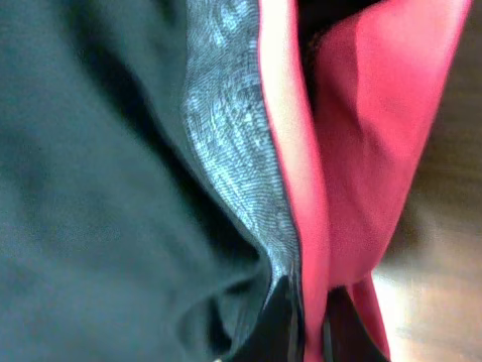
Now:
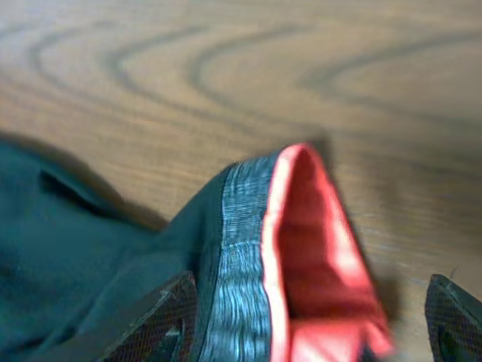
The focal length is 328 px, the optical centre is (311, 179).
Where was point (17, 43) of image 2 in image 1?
out of view
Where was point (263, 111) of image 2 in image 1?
out of view
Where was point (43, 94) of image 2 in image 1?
out of view
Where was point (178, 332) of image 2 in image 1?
on the gripper
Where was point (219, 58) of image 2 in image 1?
out of view
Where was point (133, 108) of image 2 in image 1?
out of view
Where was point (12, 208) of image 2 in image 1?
out of view
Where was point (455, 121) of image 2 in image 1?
out of view
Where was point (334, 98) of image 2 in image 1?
out of view
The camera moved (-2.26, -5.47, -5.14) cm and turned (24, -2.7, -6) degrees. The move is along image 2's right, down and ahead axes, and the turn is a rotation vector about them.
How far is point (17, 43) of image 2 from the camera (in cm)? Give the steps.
Match in image 1: out of view, so can't triangulate
Depth ≈ 34.3 cm
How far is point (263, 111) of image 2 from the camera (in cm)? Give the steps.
Match in image 1: out of view, so can't triangulate
Depth ≈ 23.0 cm
